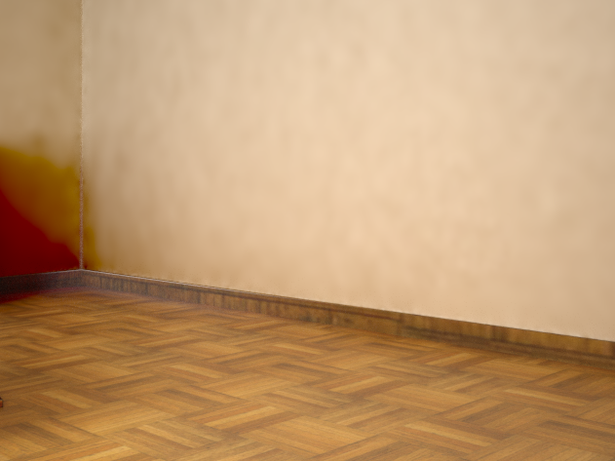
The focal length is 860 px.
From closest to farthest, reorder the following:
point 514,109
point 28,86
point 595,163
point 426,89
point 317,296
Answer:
1. point 595,163
2. point 514,109
3. point 426,89
4. point 317,296
5. point 28,86

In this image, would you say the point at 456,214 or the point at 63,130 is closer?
the point at 456,214

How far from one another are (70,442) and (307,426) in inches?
25.0

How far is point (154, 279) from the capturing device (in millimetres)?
4920

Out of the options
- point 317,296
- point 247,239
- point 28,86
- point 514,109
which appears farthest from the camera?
point 28,86

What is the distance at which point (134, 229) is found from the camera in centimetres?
504

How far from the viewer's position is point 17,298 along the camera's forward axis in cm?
484

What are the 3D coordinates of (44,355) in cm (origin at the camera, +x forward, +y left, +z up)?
(336, 102, -48)

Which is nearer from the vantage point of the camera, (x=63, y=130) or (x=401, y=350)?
(x=401, y=350)

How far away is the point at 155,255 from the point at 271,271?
94 centimetres

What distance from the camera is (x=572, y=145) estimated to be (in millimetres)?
3169

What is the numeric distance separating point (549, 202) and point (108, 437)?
1.81 metres

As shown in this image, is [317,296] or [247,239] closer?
[317,296]

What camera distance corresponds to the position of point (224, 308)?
14.7ft

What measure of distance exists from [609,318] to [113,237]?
9.97 feet

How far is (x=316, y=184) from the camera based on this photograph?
4037mm

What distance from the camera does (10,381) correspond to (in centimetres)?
295

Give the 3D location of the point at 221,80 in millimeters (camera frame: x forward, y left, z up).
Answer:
(4452, 449, 785)

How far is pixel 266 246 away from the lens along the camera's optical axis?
4288 mm

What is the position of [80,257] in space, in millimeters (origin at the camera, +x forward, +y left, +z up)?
(5432, 1433, -173)

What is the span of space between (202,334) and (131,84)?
1886 millimetres

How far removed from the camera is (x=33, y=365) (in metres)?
3.18

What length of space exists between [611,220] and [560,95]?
0.49m
